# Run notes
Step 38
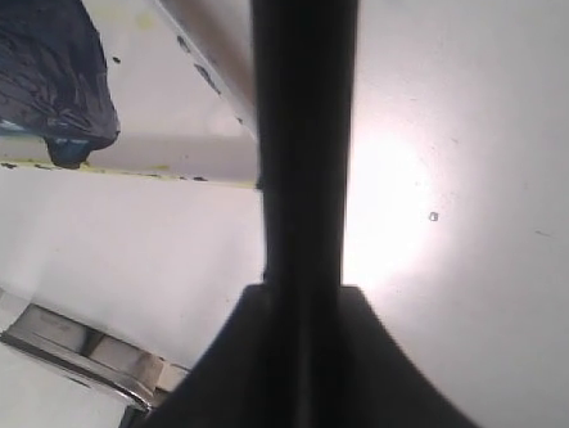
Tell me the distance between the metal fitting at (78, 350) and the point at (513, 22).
Approximately 0.853 m
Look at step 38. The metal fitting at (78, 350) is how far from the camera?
Approximately 0.889 m
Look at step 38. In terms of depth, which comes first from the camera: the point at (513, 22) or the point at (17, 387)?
The point at (513, 22)
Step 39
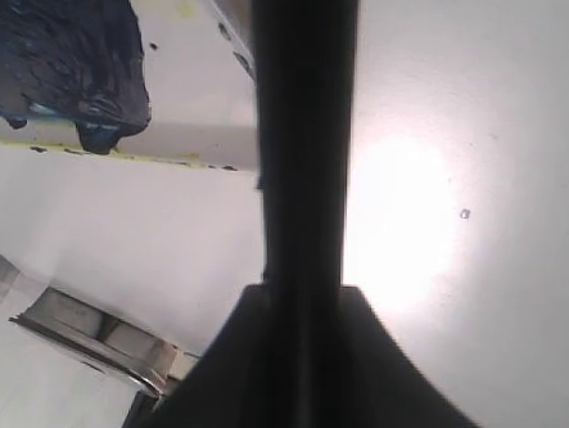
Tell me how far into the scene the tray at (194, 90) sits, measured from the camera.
Approximately 0.229 m
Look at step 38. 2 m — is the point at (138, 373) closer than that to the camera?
Yes
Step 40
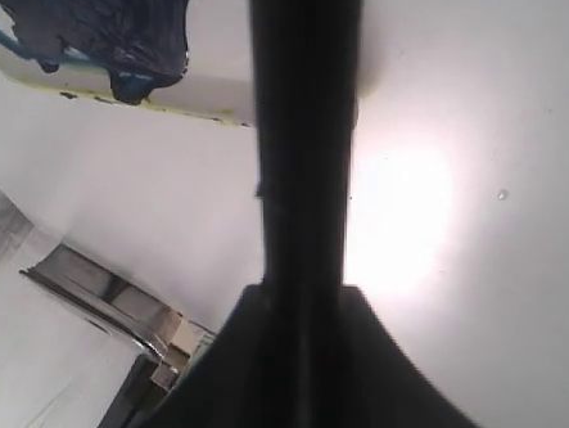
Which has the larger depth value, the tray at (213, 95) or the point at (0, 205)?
The point at (0, 205)
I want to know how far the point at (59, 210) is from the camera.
Approximately 0.708 m
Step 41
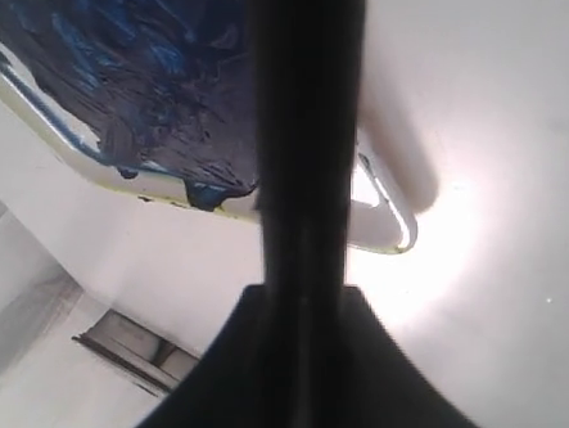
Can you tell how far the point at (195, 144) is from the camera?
Approximately 0.294 m
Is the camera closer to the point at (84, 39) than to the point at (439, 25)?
No
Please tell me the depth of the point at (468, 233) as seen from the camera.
Approximately 0.236 m
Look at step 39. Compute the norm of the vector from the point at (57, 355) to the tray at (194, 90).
Approximately 1.171 m
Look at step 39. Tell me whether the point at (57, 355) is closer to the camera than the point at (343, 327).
No
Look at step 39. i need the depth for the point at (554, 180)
Approximately 0.184 m
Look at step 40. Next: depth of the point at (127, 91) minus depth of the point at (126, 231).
Approximately -0.317 m
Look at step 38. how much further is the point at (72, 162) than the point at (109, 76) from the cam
Approximately 0.073 m
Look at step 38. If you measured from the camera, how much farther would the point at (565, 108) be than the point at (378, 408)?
Approximately 0.077 m
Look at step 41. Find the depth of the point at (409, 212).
Approximately 0.228 m
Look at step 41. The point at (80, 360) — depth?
Approximately 1.193 m
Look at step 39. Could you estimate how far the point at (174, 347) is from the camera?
Approximately 0.888 m
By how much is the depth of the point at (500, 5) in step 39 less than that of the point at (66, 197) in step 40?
0.493 m
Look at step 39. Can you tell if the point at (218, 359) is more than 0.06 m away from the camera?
Yes
